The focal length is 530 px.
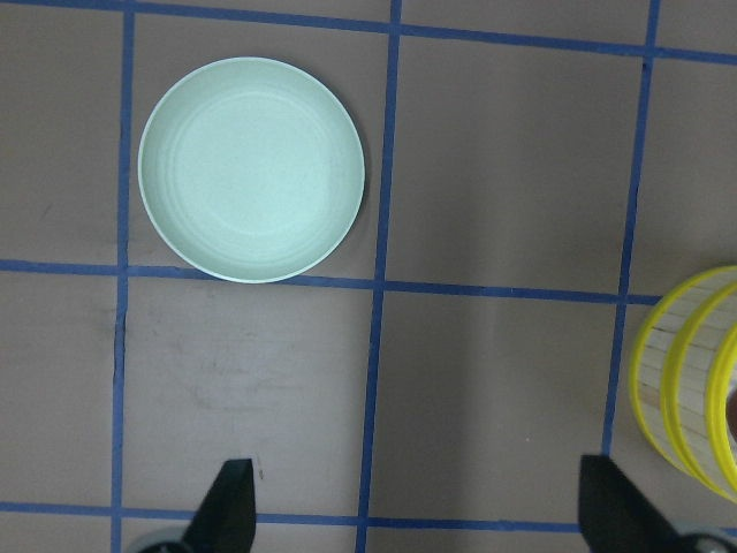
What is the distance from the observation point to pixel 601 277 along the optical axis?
1.729 ft

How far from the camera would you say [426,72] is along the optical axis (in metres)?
0.504

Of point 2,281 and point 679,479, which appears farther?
point 679,479

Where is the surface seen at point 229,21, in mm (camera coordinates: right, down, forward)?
(-133, -234, 491)

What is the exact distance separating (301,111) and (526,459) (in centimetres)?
40.7

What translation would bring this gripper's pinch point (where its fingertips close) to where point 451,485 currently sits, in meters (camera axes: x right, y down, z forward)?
(0.067, 0.154, 0.377)

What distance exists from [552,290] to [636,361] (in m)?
0.107

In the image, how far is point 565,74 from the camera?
0.511 m

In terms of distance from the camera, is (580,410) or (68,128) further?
(580,410)

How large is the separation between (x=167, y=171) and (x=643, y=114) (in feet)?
1.499

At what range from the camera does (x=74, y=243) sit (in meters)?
0.500

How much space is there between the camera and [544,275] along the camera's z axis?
1.722ft

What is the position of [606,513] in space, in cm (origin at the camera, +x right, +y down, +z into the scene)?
(5.7, 5.8, 13.0)

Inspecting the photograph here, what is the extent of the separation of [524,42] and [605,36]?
0.079 meters

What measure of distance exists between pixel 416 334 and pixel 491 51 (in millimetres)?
281

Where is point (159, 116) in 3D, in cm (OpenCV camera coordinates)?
(-18.9, -14.0, 47.1)

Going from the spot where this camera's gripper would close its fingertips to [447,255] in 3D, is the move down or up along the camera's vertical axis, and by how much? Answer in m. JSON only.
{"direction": "up", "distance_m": 0.078}

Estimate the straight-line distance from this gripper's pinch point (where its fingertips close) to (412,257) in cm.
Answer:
36.6

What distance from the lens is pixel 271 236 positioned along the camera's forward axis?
19.91 inches

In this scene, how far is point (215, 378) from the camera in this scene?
517 millimetres

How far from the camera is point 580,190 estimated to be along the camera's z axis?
52.0 cm

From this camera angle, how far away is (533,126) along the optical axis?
1.684 feet

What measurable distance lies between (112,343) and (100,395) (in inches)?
2.06

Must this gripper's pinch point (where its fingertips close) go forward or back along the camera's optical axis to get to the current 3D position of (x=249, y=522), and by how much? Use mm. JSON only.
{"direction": "back", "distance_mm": 18}
